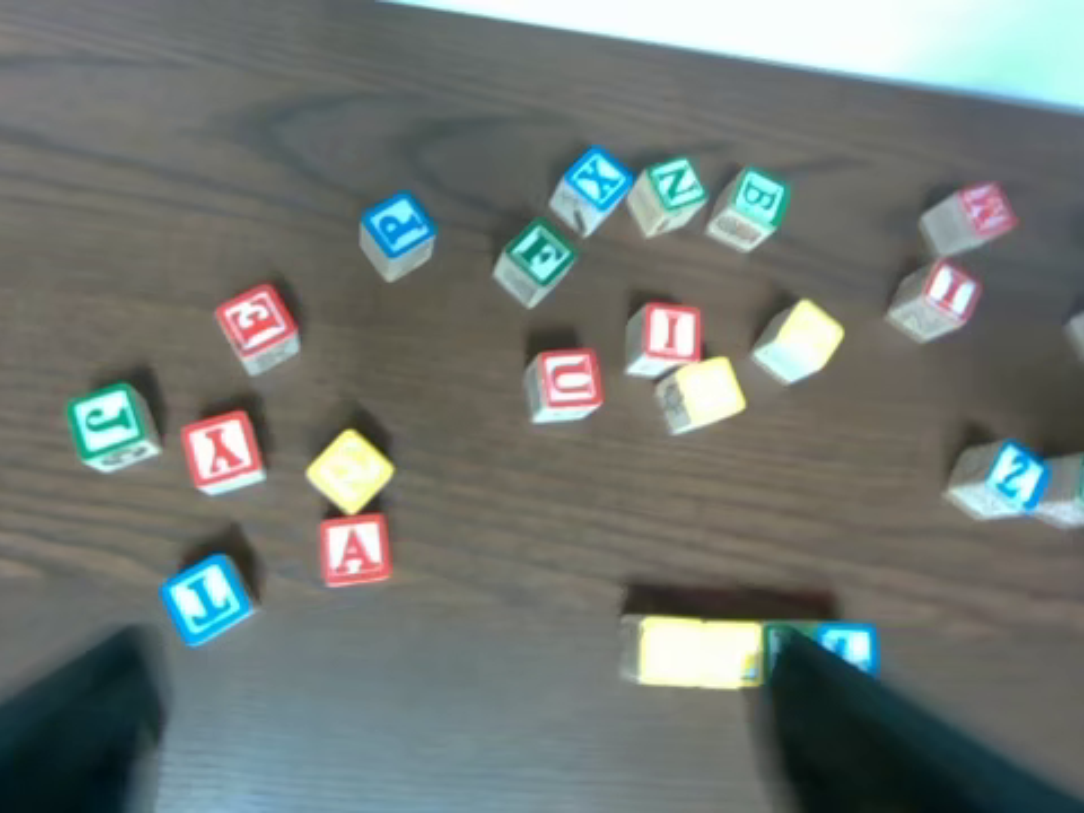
Which is safer from a crop that removes the bottom part of the photo, the yellow cube @ (348, 473) or the blue-lettered cube @ (204, 595)?

the yellow cube

Were the photo printed and hung upside down on a wall, which of the yellow cube @ (348, 473) or the blue-lettered cube @ (204, 595) would be seen nearer the floor?

the yellow cube

With 12 o'clock as straight ahead, which is closer to the direction of the blue-lettered cube @ (204, 595) for a viewer at the camera looking where it looks: 3 o'clock or 9 o'clock?

9 o'clock

